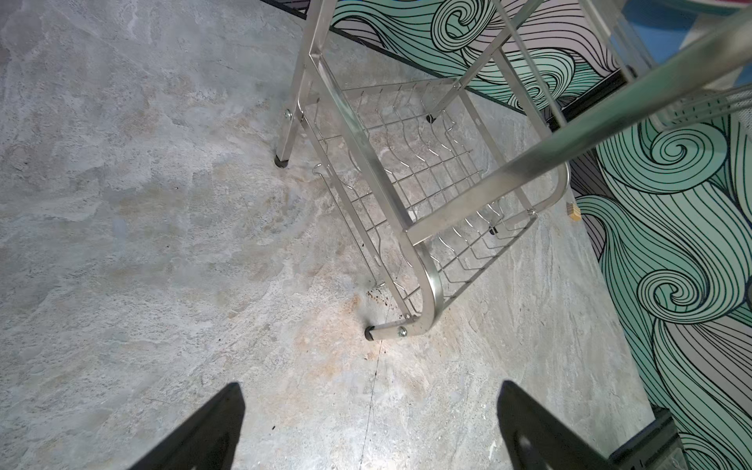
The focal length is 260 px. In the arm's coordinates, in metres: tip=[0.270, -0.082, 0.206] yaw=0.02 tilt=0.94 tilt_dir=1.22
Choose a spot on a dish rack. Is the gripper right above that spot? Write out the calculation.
Dish rack: at (434, 216)
Where the gripper would land: (279, 371)
Gap right in the image ≈ 0.057 m
Gap up in the image ≈ 0.088 m
Image right, in the arm's axes = (cos(yaw), sin(yaw)) = (cos(0.02), sin(0.02)) = (1.000, 0.020)
Image up, in the arm's axes = (-sin(yaw), cos(yaw)) = (-0.020, 1.000)
Move = gap right × image right + gap up × image up = 0.057 × (1.000, 0.020) + 0.088 × (-0.020, 1.000) = (0.055, 0.089) m
New position = tip + move = (0.270, -0.082) + (0.055, 0.089) = (0.325, 0.007) m
Length of the move = √(0.055² + 0.089²) = 0.105 m
Lined up (within 0.02 m)? 0.105 ≥ 0.02, so no
